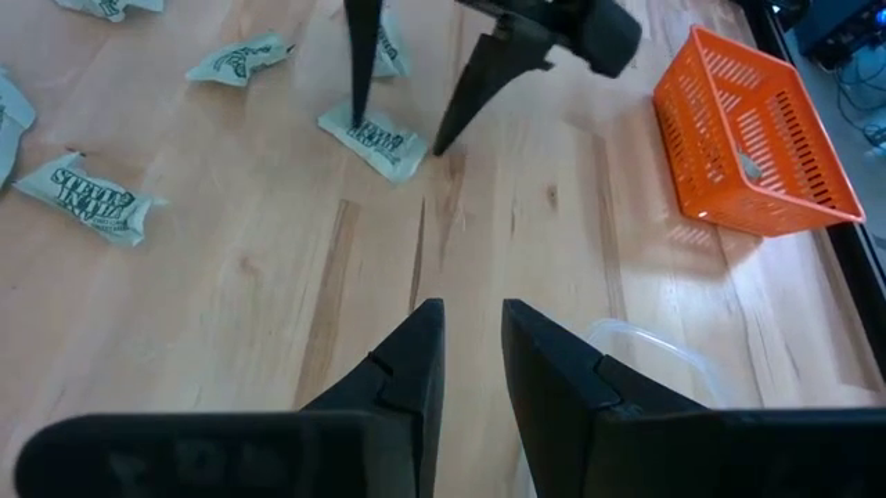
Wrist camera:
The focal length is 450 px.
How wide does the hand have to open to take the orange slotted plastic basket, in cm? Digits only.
12.0
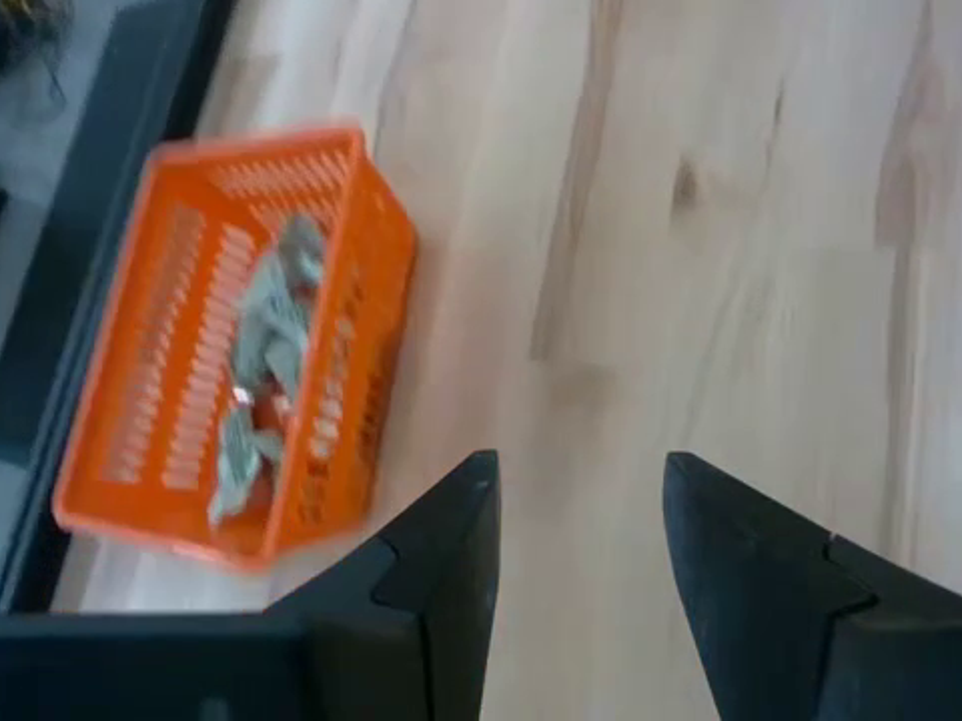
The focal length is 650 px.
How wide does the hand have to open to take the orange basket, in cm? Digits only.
11.6
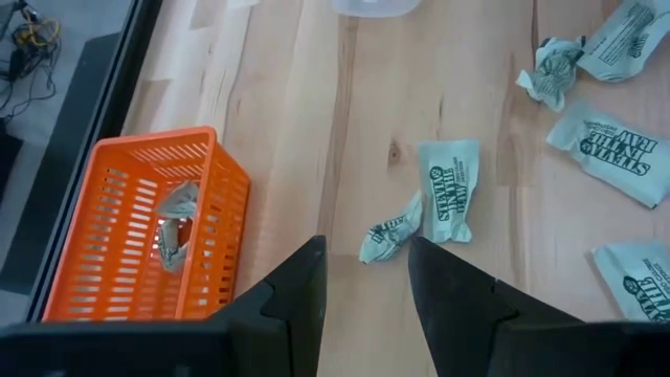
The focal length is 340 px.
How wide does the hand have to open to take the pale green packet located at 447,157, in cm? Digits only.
2.7
